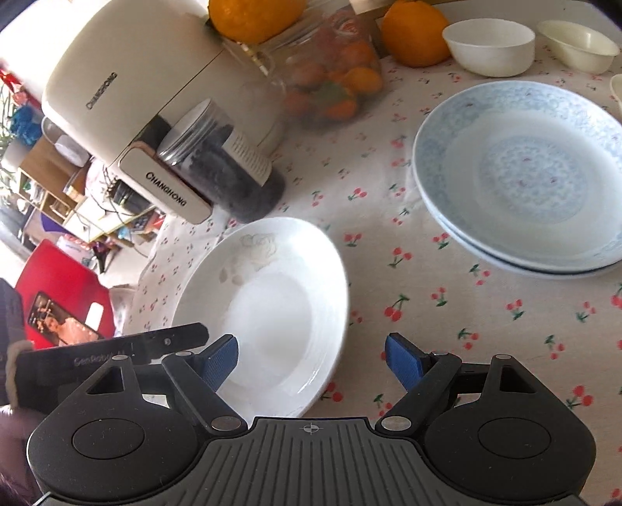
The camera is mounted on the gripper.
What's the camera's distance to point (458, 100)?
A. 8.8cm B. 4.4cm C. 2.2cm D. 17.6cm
D
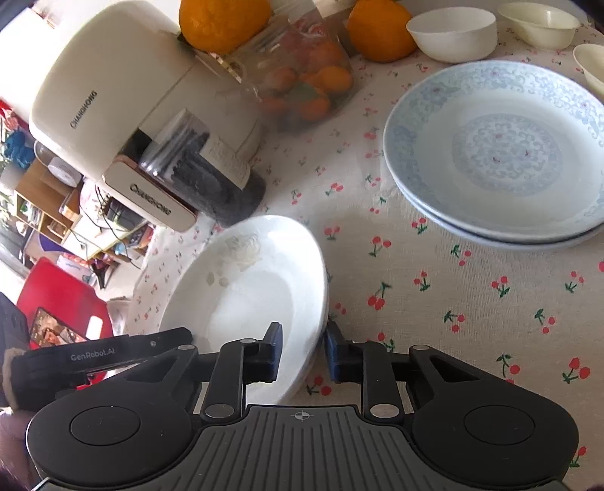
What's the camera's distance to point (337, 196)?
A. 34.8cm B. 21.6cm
B
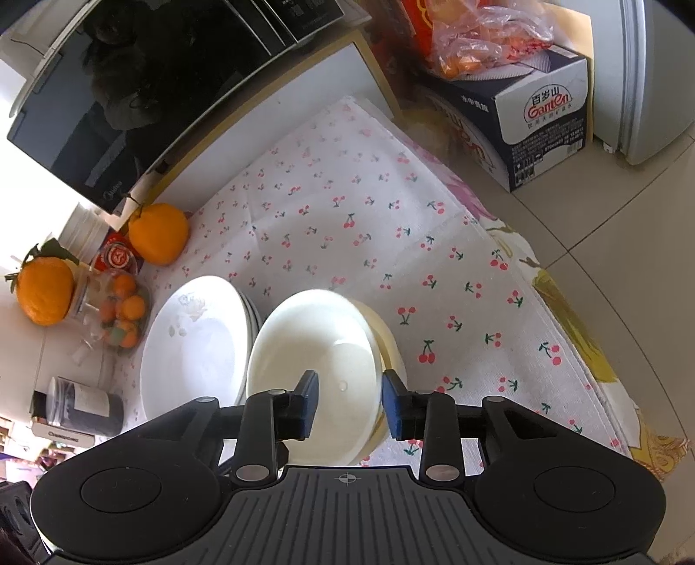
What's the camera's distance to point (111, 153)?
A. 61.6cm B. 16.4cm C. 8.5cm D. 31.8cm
D
